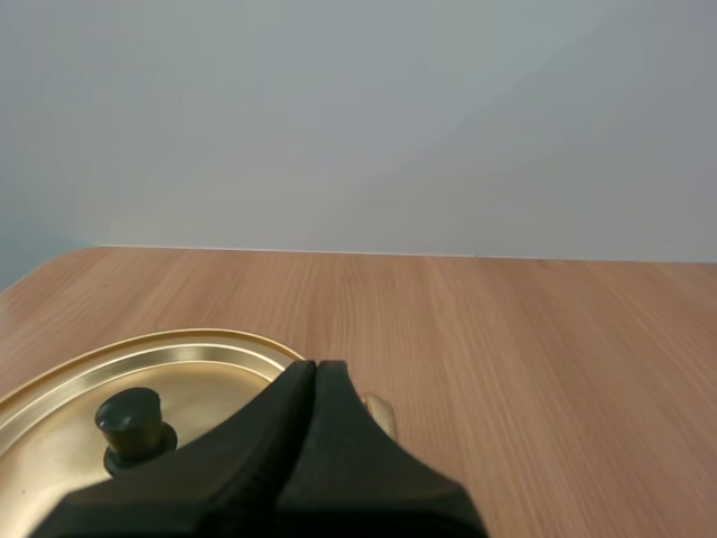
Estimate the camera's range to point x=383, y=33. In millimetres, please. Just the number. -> 391
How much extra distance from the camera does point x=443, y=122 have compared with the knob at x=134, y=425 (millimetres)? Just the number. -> 258
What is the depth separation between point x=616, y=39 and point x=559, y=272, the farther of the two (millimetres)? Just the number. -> 87
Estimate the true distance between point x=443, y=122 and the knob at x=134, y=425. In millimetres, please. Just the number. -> 372
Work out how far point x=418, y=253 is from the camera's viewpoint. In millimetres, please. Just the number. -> 508
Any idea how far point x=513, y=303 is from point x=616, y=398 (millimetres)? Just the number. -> 130
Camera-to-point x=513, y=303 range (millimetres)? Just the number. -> 424
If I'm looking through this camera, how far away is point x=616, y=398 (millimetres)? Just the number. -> 316
